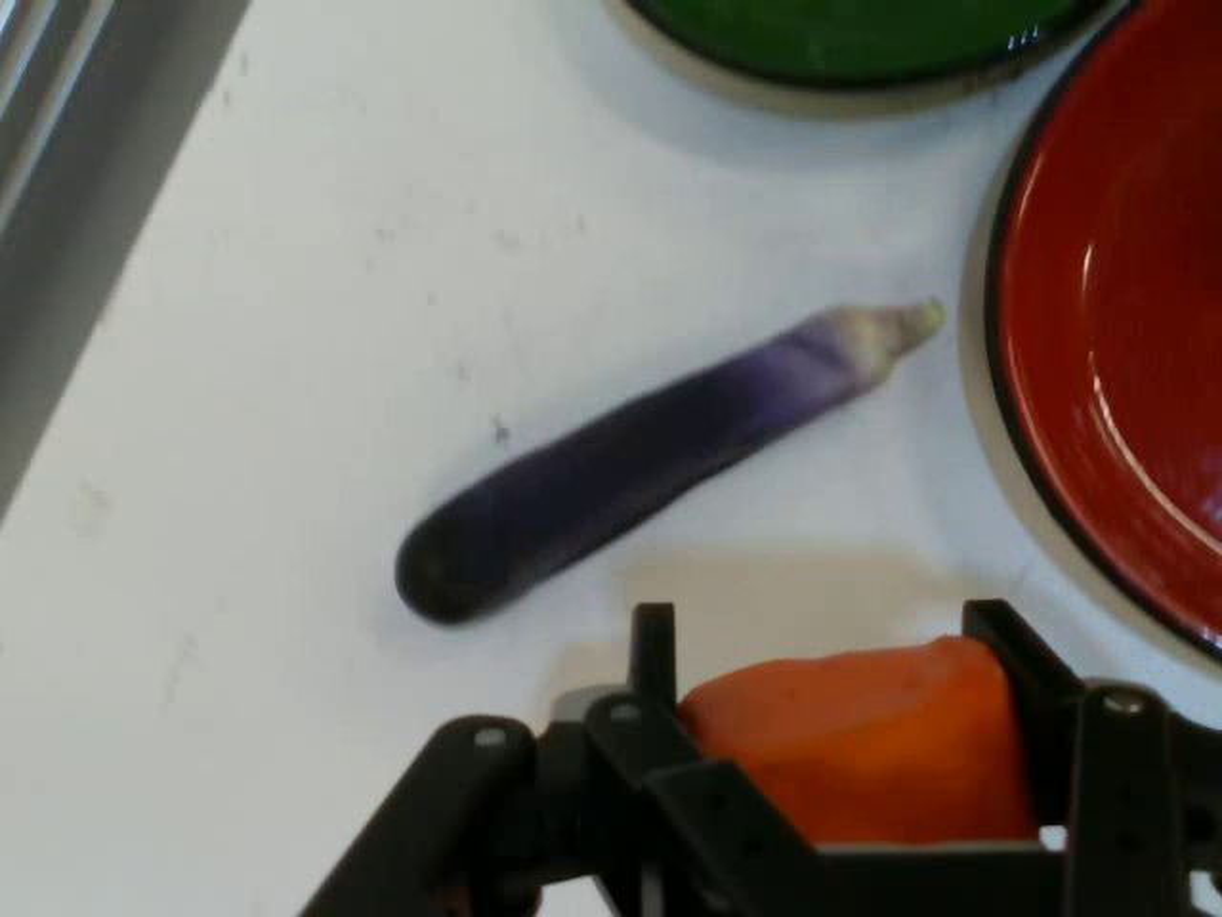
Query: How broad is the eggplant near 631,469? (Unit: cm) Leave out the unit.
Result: 3.6
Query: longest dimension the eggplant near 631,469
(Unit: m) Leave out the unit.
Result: 0.191
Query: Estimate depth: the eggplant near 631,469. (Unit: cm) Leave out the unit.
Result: 37.5
